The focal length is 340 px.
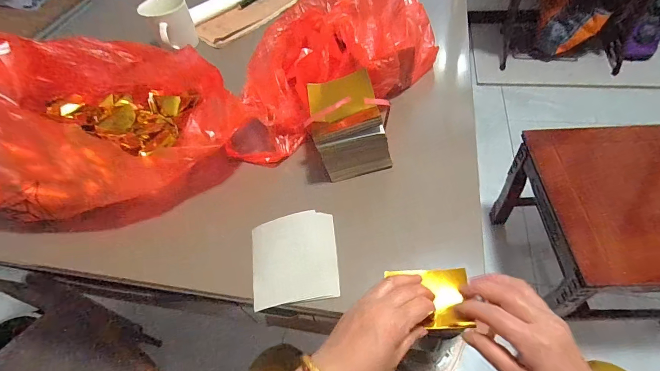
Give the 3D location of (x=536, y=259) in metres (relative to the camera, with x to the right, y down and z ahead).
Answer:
(0.767, 0.275, 1.217)

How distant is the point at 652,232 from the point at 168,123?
4.252 feet

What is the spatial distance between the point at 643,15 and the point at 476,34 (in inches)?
31.03

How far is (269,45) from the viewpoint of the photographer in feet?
1.812

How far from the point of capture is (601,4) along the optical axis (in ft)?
5.202

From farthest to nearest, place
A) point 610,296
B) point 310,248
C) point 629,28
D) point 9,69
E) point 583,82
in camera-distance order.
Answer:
point 583,82
point 629,28
point 610,296
point 9,69
point 310,248

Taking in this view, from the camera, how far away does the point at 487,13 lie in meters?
1.849

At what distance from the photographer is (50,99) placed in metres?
0.582

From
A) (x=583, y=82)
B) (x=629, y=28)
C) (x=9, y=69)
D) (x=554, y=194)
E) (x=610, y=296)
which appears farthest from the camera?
(x=583, y=82)

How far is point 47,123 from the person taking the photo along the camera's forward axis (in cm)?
50.7

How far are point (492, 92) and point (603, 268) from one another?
1.100m

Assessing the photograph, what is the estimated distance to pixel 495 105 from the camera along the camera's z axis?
6.144 ft

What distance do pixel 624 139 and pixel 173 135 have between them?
119.4 centimetres

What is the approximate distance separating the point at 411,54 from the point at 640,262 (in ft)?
3.443

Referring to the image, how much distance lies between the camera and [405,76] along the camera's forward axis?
1.839 ft

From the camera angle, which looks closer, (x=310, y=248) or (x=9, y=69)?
(x=310, y=248)

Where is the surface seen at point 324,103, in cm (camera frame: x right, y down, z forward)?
(-0.7, -11.0, 45.0)

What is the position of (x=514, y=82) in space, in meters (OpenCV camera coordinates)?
(1.118, -0.625, 1.974)

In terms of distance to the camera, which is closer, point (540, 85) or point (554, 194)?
point (554, 194)

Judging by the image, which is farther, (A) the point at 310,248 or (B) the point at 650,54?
(B) the point at 650,54

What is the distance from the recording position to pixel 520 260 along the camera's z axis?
1.269 metres

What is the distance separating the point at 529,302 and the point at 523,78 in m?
2.087

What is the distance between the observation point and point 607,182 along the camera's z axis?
104.1 cm
